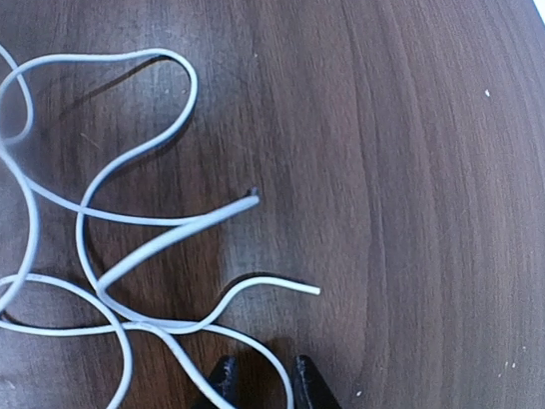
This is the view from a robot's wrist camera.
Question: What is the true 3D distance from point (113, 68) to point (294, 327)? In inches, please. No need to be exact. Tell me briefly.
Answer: The distance from point (113, 68) to point (294, 327) is 4in.

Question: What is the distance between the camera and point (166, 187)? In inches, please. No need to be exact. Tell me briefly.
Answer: The camera is separated from point (166, 187) by 4in.

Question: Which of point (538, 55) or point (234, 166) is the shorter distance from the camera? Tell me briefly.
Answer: Looking at point (538, 55) and point (234, 166), the camera sits closer to point (234, 166).

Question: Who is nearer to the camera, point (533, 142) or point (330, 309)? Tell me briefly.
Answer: Of point (533, 142) and point (330, 309), nearest the camera position is point (330, 309).

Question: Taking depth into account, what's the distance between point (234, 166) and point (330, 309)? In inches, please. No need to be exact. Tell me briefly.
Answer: Going straight from point (234, 166) to point (330, 309) covers 2in.

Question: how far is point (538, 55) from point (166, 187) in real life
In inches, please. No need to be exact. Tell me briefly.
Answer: A straight line from point (166, 187) to point (538, 55) would be 10in long.

